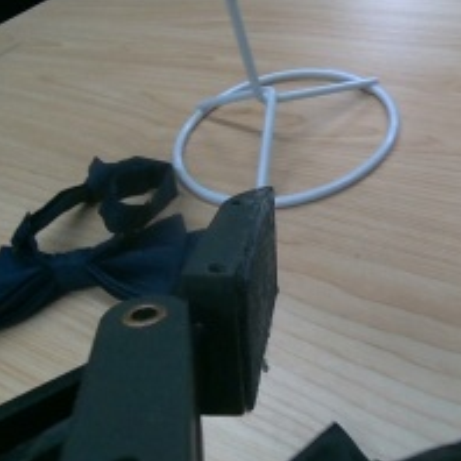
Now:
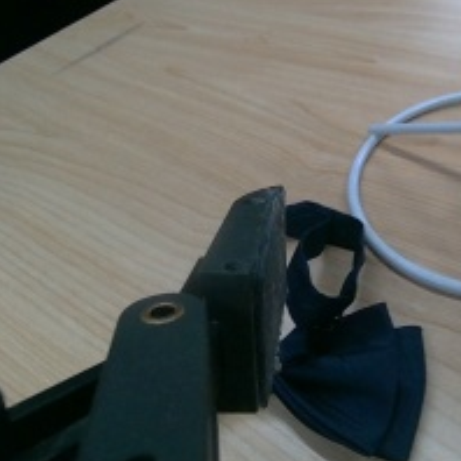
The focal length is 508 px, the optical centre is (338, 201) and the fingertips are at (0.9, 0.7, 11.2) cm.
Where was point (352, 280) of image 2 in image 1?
[159, 204]
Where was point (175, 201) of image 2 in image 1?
[38, 173]
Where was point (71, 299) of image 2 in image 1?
out of view
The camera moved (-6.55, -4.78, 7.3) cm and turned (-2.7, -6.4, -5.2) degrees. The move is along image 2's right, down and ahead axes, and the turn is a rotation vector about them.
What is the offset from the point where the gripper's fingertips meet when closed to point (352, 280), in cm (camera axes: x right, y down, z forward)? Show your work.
In image 1: (159, 204)
Lens distortion: small
With the camera's turn undone = (159, 204) rotated by (2.7, 6.4, 5.2) degrees = (222, 167)
Parallax in x = 222 - 352 = -130 px
Pixels from centre = 222 - 338 = -116 px
Depth = (focal length · move right - pixels from centre · move ahead) / parallax = (508 · (-6.55) - (-116) · 7.3) / (-130) = (-3327.4 - (-846.8)) / (-130) = -2480.6 / (-130) = 19.1 cm
Right of the camera = (x - centre x) · depth / focal length = (352 - 338) · 19.1 / 508 = 0.5 cm
Down from the camera = (y - centre y) · depth / focal length = (280 - 201) · 19.1 / 508 = 3.0 cm
Offset = (right, down, depth) - fingertips = (0.5, 3.0, 19.1) - (0.9, 0.7, 11.2) = (-0.4, 2.3, 7.9) cm
Between the fingers? no
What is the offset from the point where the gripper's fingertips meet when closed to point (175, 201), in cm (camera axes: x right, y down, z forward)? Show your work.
In image 1: (38, 173)
Lens distortion: small
With the camera's turn undone = (38, 173) rotated by (2.7, 6.4, 5.2) degrees = (113, 128)
Parallax in y = 128 - 201 = -73 px
Pixels from centre = 128 - 201 = -73 px
Depth = (focal length · move down - pixels from centre · move ahead) / parallax = (508 · (-4.78) - (-73) · 7.3) / (-73) = (-2428.24 - (-532.9)) / (-73) = -1895.34 / (-73) = 26.0 cm
Right of the camera = (x - centre x) · depth / focal length = (175 - 338) · 26.0 / 508 = -8.3 cm
Down from the camera = (y - centre y) · depth / focal length = (201 - 201) · 26.0 / 508 = 0.0 cm
Offset = (right, down, depth) - fingertips = (-8.3, 0.0, 26.0) - (0.9, 0.7, 11.2) = (-9.2, -0.7, 14.8) cm
Between the fingers? no
